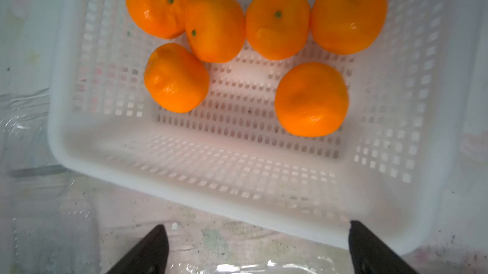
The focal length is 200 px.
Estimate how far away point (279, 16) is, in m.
0.199
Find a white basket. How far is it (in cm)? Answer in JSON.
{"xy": [218, 158], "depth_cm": 23.9}
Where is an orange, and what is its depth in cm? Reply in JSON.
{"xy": [351, 1], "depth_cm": 18.5}
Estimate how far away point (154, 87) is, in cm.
21.6
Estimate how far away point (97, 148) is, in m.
0.219
